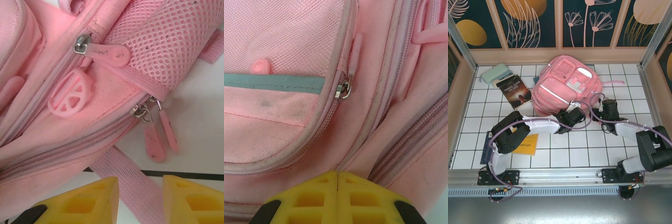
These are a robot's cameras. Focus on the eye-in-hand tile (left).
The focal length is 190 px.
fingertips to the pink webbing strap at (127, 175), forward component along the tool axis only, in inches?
1.5 in

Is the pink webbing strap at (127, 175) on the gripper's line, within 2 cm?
no

